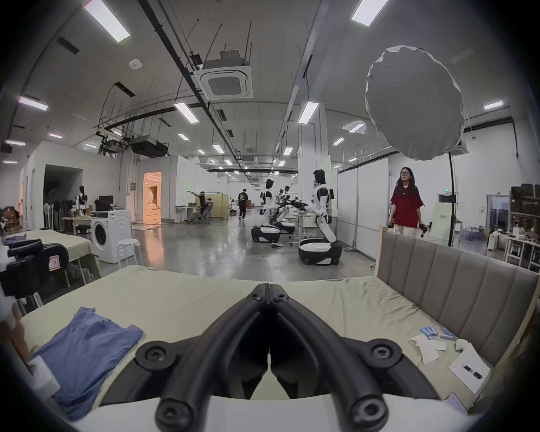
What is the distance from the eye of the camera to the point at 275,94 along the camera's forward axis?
533.2cm

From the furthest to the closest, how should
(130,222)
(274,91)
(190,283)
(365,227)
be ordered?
1. (274,91)
2. (365,227)
3. (130,222)
4. (190,283)

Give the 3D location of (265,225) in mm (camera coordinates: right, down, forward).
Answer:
(-116, 252, 4277)

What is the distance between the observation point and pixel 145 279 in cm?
84.2

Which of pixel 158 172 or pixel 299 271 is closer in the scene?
pixel 299 271

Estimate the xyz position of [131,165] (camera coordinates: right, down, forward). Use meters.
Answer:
(-6.381, -2.369, 5.558)

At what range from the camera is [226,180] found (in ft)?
26.37

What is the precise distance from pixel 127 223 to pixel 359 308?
3.30 meters

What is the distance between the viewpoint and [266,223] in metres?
4.46

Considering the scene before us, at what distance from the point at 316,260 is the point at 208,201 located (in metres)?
5.86

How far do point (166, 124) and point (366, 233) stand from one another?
9984mm

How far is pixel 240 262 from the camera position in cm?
273.7

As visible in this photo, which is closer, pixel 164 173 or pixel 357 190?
pixel 357 190

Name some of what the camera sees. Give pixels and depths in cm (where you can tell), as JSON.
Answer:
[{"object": "olive-green bed sheet", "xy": [182, 298], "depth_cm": 72.8}, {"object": "blue short-sleeved shirt", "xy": [85, 353]}, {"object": "grey padded headboard", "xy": [459, 282]}]

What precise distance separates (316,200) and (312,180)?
3750 mm

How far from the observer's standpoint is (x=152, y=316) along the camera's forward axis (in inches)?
20.72

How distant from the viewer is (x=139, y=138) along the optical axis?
4671 millimetres

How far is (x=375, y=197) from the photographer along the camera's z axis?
8.438 ft
